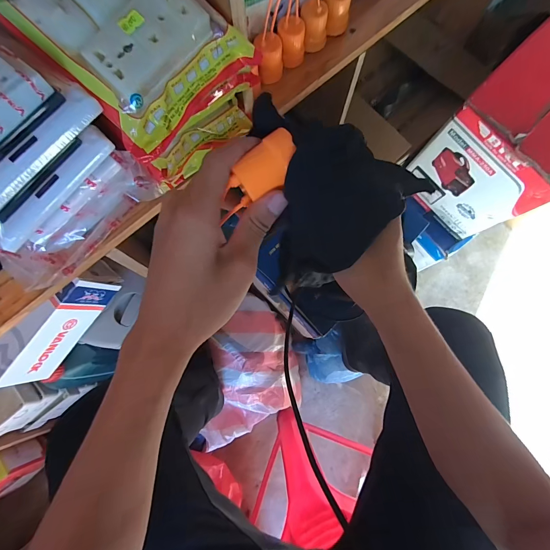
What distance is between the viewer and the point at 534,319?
1.085 m

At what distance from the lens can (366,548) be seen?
0.403 m

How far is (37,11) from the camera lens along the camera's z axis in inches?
9.33

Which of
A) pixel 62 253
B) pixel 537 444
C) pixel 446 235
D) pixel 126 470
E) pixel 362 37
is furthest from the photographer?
pixel 537 444

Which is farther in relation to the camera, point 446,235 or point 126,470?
point 446,235

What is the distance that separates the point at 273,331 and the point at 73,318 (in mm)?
430

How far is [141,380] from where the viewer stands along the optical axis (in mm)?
198

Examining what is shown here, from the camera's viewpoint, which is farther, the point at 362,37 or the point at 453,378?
the point at 362,37

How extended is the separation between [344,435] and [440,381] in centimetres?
76.7

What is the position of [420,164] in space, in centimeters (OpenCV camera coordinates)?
(33.8, -25.6, 69.5)

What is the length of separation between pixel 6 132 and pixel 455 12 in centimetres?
98.8

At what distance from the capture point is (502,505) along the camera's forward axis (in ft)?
0.804

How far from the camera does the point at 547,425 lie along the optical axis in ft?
3.299

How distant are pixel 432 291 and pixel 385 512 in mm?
790

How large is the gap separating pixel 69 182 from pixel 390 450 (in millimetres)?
527

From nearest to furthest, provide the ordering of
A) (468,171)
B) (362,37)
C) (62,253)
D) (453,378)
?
1. (453,378)
2. (62,253)
3. (362,37)
4. (468,171)

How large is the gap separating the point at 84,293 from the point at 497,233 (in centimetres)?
130.9

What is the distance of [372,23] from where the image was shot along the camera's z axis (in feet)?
1.574

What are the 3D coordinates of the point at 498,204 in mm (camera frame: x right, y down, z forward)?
(452, -143, 605)

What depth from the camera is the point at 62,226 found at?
0.326m

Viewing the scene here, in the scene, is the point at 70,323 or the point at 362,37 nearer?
the point at 362,37

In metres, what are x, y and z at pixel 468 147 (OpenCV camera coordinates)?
(0.371, -0.244, 0.572)

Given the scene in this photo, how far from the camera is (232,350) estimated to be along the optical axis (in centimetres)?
72.8
